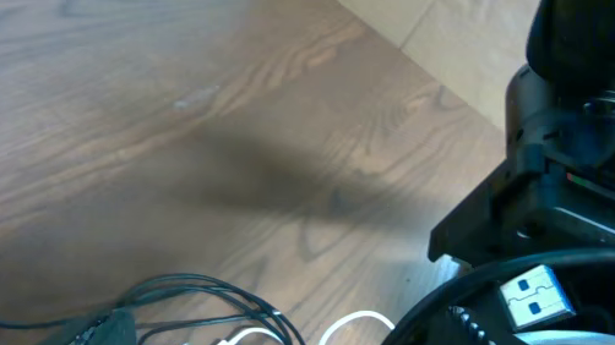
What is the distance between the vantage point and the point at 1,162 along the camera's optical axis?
1.240ft

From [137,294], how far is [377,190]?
356mm

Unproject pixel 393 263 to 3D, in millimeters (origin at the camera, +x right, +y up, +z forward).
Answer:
(110, -117, 512)

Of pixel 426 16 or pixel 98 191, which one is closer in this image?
pixel 98 191

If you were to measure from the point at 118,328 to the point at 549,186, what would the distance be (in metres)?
0.12

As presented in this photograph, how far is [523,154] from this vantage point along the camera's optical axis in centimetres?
13.1

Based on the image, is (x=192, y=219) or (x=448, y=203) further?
(x=448, y=203)

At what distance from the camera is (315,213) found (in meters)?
0.51

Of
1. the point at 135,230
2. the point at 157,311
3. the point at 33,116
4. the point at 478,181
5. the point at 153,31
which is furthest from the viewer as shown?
the point at 478,181

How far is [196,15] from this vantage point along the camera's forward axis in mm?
661

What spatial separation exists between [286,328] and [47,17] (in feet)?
1.67

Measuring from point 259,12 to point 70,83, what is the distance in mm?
388

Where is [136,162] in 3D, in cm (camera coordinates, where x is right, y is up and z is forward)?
(-19.5, 1.2, 44.3)

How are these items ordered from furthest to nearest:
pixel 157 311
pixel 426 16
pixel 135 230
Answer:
pixel 426 16 → pixel 135 230 → pixel 157 311

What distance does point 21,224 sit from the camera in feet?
1.15

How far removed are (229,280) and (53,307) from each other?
0.16 meters

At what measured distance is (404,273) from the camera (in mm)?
510

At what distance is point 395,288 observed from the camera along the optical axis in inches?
19.21

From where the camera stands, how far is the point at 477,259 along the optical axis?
152mm

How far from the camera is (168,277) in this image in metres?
0.38

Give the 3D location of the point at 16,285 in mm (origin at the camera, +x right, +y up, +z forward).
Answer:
(-249, -97, 320)

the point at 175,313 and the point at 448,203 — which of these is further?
the point at 448,203
